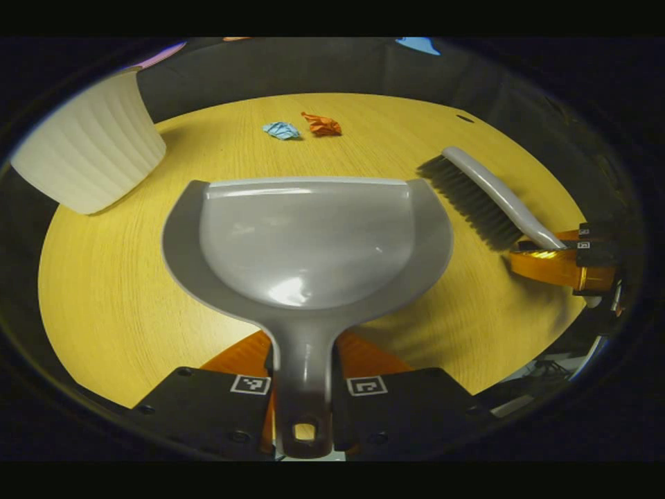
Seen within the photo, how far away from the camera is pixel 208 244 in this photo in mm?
153

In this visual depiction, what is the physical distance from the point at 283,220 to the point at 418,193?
0.373 ft

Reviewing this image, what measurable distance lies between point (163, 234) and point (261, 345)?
0.11 m

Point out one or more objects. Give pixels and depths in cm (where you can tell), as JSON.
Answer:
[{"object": "wooden desktop", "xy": [116, 312]}, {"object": "blue paper wad", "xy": [281, 130]}, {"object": "grey dustpan", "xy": [310, 242], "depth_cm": 16.2}, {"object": "grey broom", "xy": [490, 197]}, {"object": "white ribbed garbage bin", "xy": [92, 149]}, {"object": "orange paper wad", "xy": [322, 124]}]

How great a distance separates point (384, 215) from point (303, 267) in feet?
0.26

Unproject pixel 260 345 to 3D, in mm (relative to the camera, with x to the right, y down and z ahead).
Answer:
(-36, 57, 100)

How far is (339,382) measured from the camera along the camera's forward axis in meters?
0.07

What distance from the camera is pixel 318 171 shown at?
0.737 feet

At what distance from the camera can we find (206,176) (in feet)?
0.70

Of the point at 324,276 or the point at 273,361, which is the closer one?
the point at 273,361

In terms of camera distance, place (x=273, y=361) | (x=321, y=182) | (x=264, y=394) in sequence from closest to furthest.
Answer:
(x=264, y=394) < (x=273, y=361) < (x=321, y=182)

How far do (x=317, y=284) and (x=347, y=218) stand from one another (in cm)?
6.2

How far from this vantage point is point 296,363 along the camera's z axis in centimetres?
9.8

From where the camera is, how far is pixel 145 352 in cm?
11.4

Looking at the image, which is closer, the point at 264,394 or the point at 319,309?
the point at 264,394

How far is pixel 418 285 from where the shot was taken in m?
0.12

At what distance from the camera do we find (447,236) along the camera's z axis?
0.13 metres

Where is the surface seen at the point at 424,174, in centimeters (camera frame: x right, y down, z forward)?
(11.3, -10.1, 23.8)
